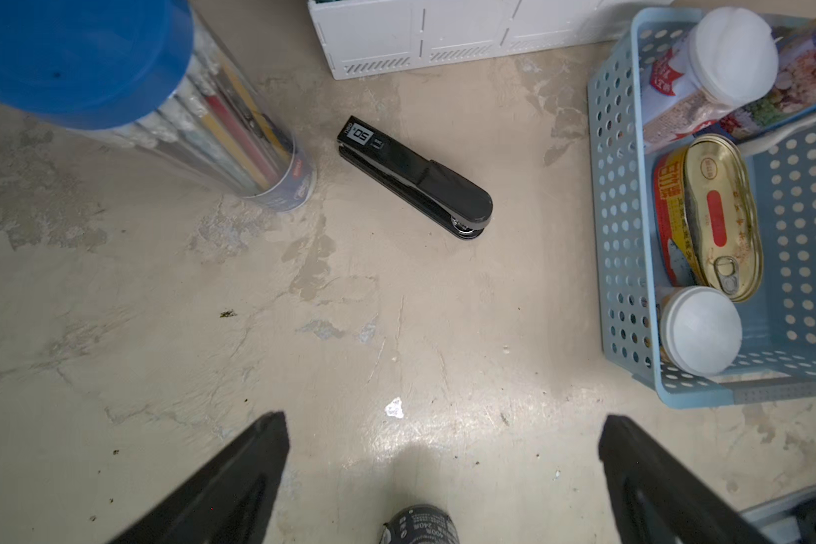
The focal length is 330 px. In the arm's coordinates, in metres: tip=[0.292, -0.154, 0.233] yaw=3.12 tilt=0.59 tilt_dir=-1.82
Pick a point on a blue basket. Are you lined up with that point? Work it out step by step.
Blue basket: at (613, 213)
Spot straight below the gripper: (412, 327)
Gap right in the picture: about 0.180 m
Gap up in the picture: about 0.098 m
Picture right, in the arm's axes = (cos(yaw), sin(yaw)) = (cos(3.12), sin(3.12)) = (-1.000, 0.022)
Picture up, in the arm's axes = (-sin(yaw), cos(yaw)) = (-0.022, -1.000)
Move = gap right * picture right + gap up * picture up = 0.180 * (-1.000, 0.022) + 0.098 * (-0.022, -1.000) = (-0.182, -0.094) m
Goal = tip + move = (0.292, -0.154) + (-0.182, -0.094) = (0.110, -0.248) m
Length of the move = sqrt((-0.182)^2 + (-0.094)^2) = 0.205 m
Lined up (within 0.02 m)? 0.205 >= 0.02, so no
